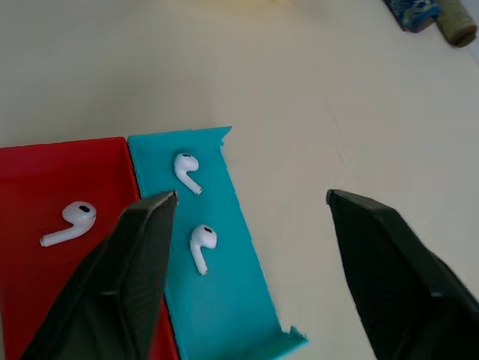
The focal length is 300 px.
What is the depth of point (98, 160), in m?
0.20
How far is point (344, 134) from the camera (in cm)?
32.9
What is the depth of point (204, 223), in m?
0.22
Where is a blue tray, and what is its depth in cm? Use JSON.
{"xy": [243, 333], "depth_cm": 19.7}
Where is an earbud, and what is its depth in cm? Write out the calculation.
Pixel: (80, 213)
Endpoints: (50, 245), (91, 205)
Size in the image = √((91 - 50)² + (245 - 205)²) = 57 px
True size ≈ 3.3 cm
Distance = focal length · true size / size in the image = 300 · 3.3 / 57 = 17.4 cm
